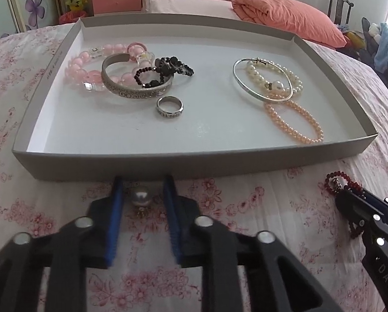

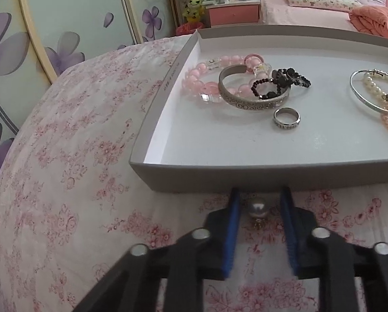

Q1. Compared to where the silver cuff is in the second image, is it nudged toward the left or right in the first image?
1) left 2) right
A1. 1

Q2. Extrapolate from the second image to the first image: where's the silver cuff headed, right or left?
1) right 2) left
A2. 2

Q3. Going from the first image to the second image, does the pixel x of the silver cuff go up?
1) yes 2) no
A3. 1

